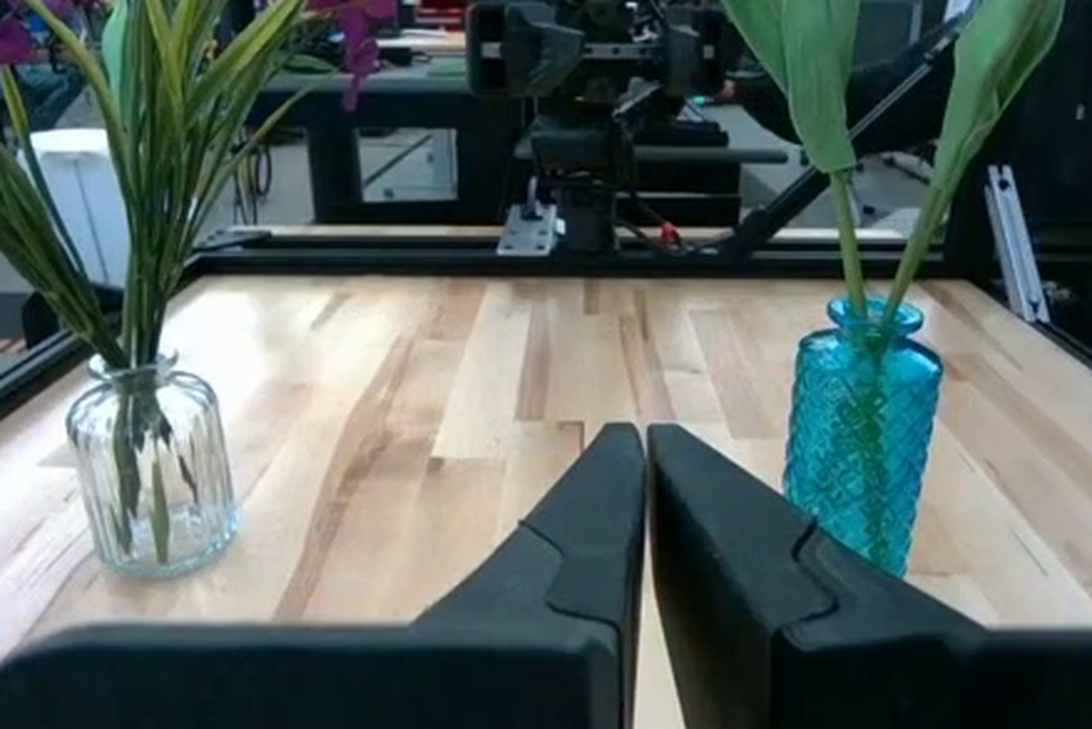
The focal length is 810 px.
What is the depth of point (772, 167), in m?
1.043
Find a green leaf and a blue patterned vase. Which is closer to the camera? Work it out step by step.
Green leaf: pixel (754, 11), depth ≈ 26.2 cm
Blue patterned vase: pixel (866, 394), depth ≈ 29.5 cm
Compare the depths: 26.2 < 29.5
Closer to the camera: green leaf
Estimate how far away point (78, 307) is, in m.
0.304
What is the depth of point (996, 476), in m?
0.442
